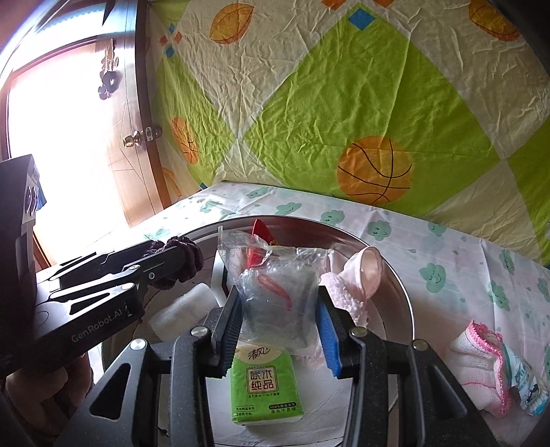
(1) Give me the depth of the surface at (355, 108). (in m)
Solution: Close to 0.295m.
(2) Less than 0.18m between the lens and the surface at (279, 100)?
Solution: No
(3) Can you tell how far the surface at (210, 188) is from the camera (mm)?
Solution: 587mm from the camera.
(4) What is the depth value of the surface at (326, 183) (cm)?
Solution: Estimated at 42.6cm.
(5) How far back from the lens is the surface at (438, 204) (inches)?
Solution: About 12.4in from the camera.
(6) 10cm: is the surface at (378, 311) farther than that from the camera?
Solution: Yes
